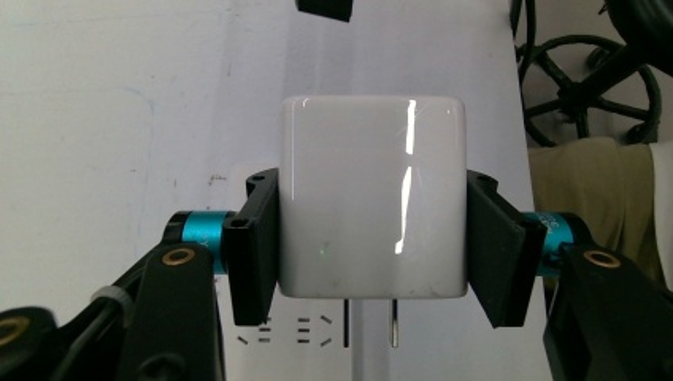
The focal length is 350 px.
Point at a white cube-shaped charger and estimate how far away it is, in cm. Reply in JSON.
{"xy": [372, 162], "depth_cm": 7.5}
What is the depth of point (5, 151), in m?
0.294
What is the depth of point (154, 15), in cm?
31.2
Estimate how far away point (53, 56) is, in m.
0.311
